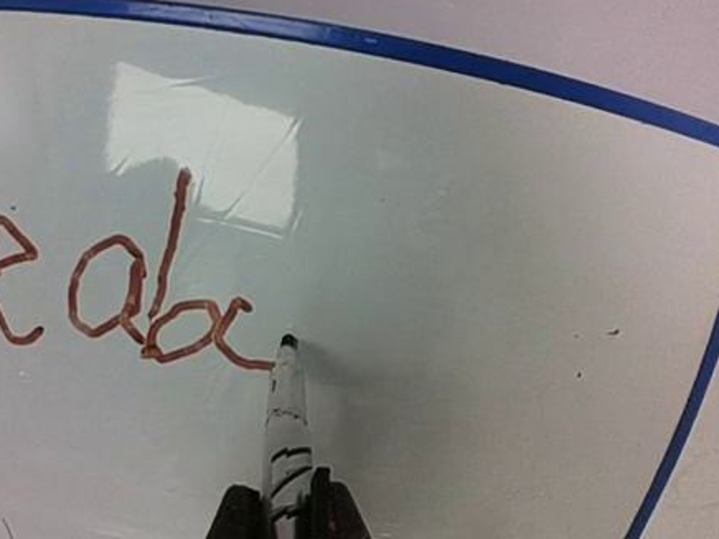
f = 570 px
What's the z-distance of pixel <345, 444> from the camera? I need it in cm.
15.4 cm
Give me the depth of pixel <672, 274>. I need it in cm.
14.6 cm
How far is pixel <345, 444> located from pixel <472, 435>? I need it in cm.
3.6 cm
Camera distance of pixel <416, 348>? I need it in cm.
14.8 cm
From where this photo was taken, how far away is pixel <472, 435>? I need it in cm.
15.5 cm
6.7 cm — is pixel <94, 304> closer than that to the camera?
no
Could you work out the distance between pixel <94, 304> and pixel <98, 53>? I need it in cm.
6.7 cm
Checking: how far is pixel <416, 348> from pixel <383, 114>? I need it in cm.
6.0 cm
